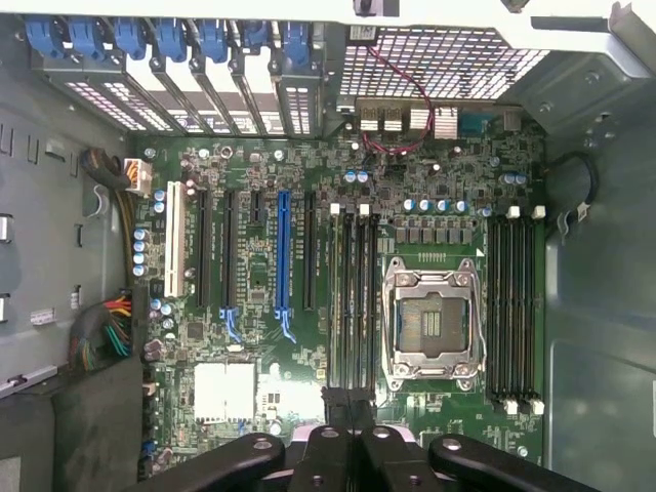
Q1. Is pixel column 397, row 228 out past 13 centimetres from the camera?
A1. Yes.

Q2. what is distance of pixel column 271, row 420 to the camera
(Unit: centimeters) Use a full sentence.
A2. The camera's distance to pixel column 271, row 420 comes out to 31.1 centimetres.

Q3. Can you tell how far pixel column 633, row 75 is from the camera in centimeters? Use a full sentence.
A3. Measured from the camera, pixel column 633, row 75 is 19.0 centimetres away.

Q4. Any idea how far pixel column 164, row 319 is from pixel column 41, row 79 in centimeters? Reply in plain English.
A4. Straight-line distance, pixel column 164, row 319 to pixel column 41, row 79: 17.7 centimetres.

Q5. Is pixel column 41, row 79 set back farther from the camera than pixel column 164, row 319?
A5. No.

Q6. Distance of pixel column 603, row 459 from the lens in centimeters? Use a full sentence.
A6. Looking through the camera, pixel column 603, row 459 is about 25.4 centimetres away.

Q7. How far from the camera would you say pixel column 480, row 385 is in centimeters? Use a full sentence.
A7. The depth of pixel column 480, row 385 is 31.6 centimetres.

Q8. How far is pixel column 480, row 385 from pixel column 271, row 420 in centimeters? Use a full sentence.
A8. The distance from pixel column 480, row 385 to pixel column 271, row 420 is 16.6 centimetres.

